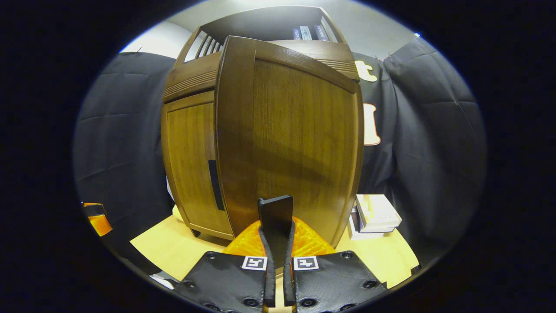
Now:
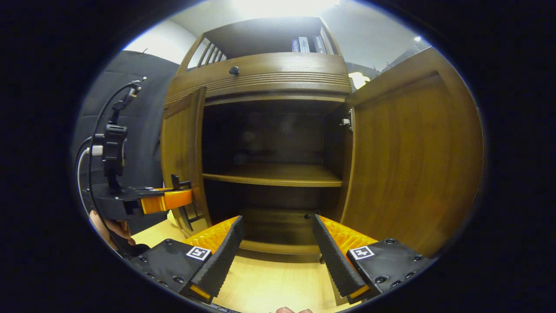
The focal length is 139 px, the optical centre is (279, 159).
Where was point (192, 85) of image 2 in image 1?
[191, 76]
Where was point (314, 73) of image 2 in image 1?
[320, 59]
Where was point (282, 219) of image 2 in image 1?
hidden
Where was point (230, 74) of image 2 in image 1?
hidden
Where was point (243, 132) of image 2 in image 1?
hidden
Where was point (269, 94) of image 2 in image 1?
hidden
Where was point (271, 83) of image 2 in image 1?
hidden
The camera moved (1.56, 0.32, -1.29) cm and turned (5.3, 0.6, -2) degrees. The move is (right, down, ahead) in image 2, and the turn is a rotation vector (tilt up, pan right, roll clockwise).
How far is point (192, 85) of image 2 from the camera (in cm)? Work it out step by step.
Match in image 1: (191, 76)
Lens distortion: too large to triangulate
Depth ≈ 28.5 cm
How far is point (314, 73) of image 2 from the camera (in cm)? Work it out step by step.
Match in image 1: (320, 59)
Lens distortion: too large to triangulate
Depth ≈ 24.9 cm
